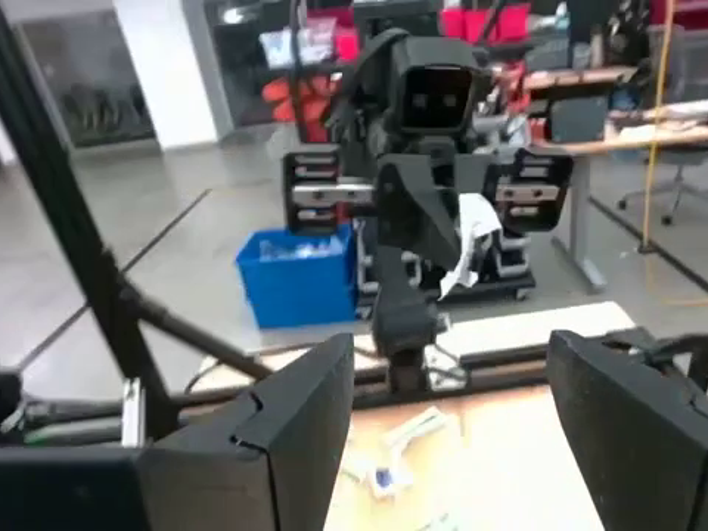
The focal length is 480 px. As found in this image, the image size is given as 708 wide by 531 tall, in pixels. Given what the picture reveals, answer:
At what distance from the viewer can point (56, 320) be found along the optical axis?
2979 mm

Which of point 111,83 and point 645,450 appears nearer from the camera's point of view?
point 645,450

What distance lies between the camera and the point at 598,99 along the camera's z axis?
208.8 cm

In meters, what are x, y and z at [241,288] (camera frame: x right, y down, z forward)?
(-0.674, 0.140, 2.975)

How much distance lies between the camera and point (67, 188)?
56.2 cm

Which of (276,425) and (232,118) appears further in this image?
(232,118)

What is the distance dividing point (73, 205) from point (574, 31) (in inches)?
221.20

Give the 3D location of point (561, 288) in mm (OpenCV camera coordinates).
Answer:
(1148, 127, 2525)

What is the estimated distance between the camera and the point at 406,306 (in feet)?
2.076

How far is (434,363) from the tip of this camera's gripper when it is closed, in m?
0.643

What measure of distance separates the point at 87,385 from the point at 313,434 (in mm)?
2599

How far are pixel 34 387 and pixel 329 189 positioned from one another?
2.625 meters

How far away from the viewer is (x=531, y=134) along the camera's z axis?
230.8 centimetres

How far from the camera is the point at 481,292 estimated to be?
8.048 ft

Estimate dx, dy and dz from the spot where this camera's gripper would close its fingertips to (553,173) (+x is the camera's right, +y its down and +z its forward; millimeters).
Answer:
(108, -79, 190)

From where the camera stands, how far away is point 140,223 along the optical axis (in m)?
4.461

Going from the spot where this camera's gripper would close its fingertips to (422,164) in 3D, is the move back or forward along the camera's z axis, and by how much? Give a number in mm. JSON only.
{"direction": "forward", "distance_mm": 170}

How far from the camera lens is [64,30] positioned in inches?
220.53

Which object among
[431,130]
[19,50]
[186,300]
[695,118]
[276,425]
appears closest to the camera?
[276,425]

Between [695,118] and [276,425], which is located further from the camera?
[695,118]

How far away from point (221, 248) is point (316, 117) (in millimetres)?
1520

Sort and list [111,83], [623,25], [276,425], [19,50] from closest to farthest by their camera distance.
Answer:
[276,425], [19,50], [623,25], [111,83]

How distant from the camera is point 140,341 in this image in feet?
2.132

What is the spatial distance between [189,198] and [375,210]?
5007 millimetres

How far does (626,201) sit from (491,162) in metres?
3.796

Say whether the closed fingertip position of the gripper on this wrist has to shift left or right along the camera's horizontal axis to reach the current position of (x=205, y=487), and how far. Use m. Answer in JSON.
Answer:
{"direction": "left", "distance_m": 0.035}

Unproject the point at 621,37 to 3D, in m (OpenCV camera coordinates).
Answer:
(2.687, -2.292, 4.507)
